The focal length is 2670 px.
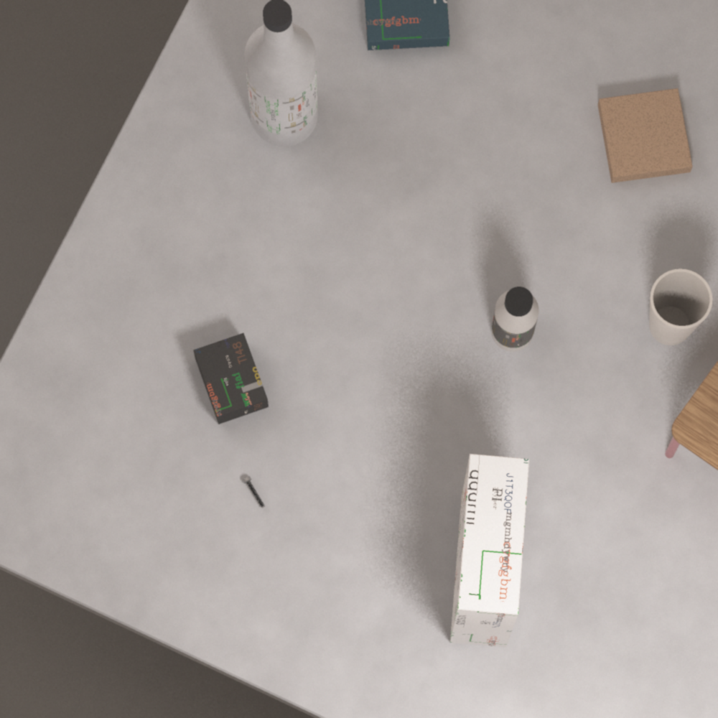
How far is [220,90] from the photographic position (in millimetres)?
3034

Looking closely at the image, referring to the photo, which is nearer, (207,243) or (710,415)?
(710,415)

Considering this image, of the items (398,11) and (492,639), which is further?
(398,11)

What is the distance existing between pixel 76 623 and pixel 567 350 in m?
0.911

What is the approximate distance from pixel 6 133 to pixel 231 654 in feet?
3.649

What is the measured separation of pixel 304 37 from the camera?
9.269 feet

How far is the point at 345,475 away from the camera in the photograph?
2.918 meters

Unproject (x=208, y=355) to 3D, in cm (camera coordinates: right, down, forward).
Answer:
(-16.4, -0.4, 291.4)

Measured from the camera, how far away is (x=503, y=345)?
9.650ft

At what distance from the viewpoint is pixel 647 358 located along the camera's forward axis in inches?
116.27

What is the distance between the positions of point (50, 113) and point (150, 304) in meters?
0.827

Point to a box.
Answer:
(490, 550)

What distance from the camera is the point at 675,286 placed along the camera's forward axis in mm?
2909

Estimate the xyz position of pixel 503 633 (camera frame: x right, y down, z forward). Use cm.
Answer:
(15.1, 28.6, 278.4)

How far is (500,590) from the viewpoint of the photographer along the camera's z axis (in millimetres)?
2670

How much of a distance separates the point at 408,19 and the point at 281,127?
20.5 centimetres

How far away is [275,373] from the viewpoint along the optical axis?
2948mm
